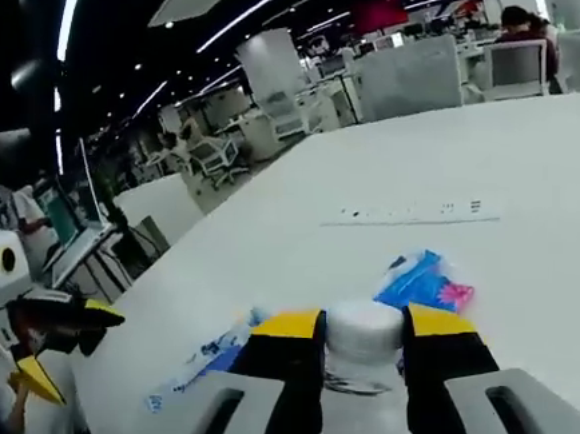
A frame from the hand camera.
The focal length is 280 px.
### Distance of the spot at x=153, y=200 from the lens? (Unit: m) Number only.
2.07

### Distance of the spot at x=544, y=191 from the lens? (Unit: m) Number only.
0.29

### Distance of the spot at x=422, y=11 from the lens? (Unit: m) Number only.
4.30

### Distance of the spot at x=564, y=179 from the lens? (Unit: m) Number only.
0.28

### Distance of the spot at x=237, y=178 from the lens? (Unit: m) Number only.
4.45

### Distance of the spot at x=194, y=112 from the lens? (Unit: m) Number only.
5.57

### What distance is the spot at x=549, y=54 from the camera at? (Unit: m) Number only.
1.05

